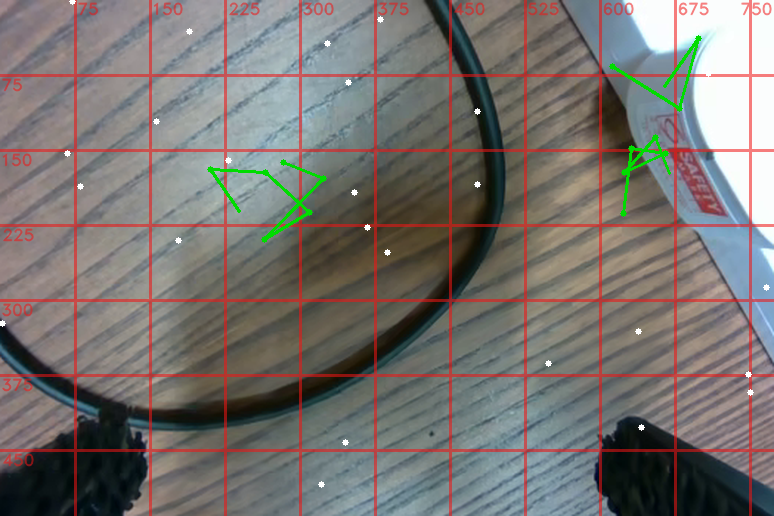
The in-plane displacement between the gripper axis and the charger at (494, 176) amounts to 0.031 m to the right and 0.038 m up.
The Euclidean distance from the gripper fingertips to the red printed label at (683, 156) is 0.084 m.
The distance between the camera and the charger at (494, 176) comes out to 0.134 m.
